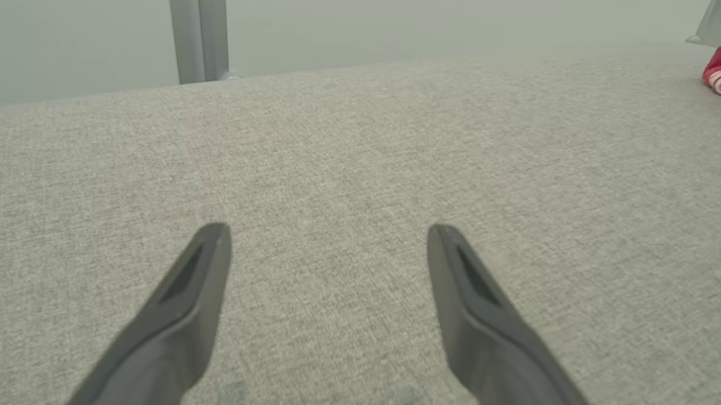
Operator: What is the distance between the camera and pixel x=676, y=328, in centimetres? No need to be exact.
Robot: ~17 centimetres
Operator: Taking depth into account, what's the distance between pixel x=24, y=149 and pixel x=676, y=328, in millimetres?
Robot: ~268 millimetres
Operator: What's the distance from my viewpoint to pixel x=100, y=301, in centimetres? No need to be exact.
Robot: ~14 centimetres
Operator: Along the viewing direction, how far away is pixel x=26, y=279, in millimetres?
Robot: ~146 millimetres
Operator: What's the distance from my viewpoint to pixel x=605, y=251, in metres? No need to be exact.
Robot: ~0.19 metres
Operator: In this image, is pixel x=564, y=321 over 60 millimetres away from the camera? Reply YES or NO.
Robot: YES
